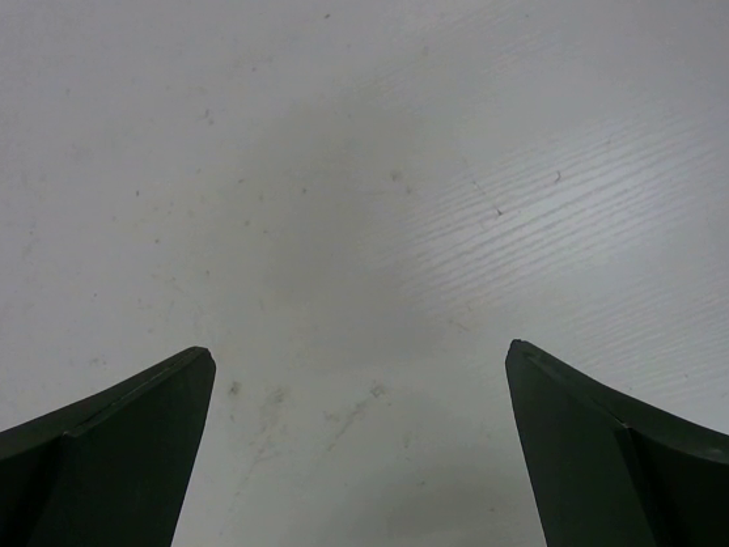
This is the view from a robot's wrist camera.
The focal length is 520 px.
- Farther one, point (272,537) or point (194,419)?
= point (272,537)
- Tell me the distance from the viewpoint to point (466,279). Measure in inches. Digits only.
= 11.6
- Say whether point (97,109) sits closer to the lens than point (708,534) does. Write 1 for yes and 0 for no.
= 0
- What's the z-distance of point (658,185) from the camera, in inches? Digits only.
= 10.5
